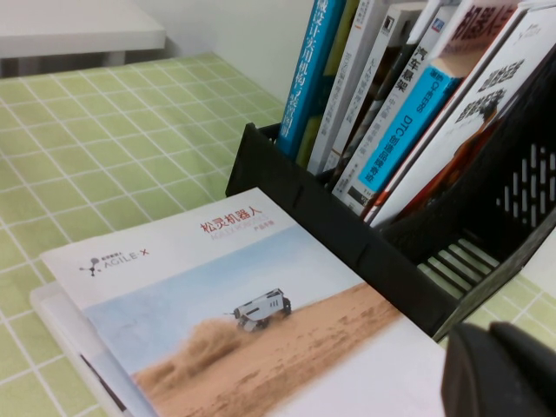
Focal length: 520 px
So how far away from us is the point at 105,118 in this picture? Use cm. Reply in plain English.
Measured from the camera, the point at 105,118 is 59.0 cm away.
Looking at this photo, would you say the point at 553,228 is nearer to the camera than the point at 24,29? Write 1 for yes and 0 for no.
1
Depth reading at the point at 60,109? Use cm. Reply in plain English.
The point at 60,109 appears at a camera distance of 57.8 cm.
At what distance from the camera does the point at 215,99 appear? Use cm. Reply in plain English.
The z-distance from the camera to the point at 215,99 is 69.9 cm.
